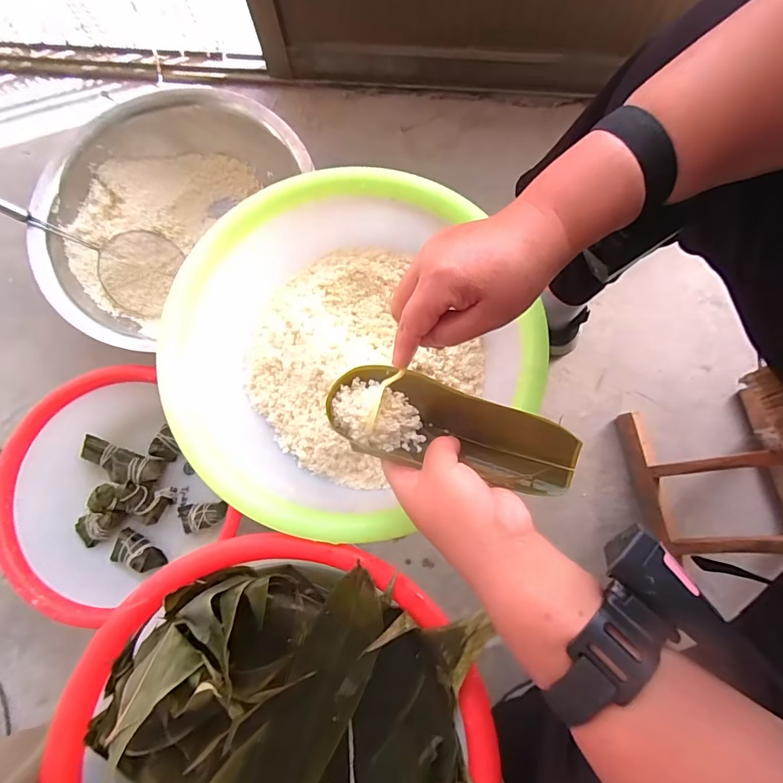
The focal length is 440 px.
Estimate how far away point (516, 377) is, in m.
0.411
